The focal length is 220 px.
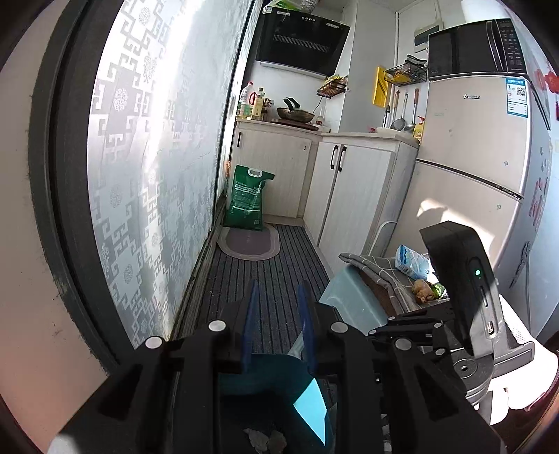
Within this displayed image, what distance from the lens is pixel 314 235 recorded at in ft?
4.315

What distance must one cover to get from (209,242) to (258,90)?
3.604ft

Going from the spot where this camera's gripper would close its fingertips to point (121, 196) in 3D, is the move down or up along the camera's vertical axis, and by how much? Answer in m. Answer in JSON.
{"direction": "up", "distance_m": 0.079}

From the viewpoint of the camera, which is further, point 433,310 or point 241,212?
point 241,212

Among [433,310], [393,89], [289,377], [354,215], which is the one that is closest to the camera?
[433,310]

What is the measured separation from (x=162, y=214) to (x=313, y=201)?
3.713 ft

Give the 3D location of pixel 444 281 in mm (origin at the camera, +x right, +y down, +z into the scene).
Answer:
(83, 25, 80)

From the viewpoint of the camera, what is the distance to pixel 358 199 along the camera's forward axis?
831mm

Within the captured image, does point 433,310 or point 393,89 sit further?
point 393,89

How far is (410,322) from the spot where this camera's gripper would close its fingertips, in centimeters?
13.5

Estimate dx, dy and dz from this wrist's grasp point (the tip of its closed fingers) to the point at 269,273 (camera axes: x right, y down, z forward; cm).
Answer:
(-3.7, 17.5, 90.6)

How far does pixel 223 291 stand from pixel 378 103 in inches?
63.80

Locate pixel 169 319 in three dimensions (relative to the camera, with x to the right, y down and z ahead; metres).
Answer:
(-0.271, 0.221, 0.459)

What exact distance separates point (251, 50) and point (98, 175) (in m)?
2.005

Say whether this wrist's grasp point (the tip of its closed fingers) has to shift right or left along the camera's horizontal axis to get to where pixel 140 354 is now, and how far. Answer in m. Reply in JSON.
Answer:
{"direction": "left", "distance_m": 0.050}

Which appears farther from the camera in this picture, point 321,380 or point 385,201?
point 385,201

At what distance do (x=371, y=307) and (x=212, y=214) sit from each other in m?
0.943

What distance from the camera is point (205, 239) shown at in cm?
94.9

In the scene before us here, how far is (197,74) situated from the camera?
15.02 inches

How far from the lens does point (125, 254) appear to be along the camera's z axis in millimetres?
244

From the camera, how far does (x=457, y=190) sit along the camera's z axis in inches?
15.76

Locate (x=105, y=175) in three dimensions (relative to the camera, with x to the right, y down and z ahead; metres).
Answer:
(-0.189, -0.061, 0.173)

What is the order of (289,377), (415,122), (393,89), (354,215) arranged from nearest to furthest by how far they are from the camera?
(289,377), (354,215), (415,122), (393,89)

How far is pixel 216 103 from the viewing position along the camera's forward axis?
66.2 cm

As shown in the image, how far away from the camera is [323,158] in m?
1.290

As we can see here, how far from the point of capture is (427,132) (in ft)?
1.660

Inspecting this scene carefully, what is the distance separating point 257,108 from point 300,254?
3.368ft
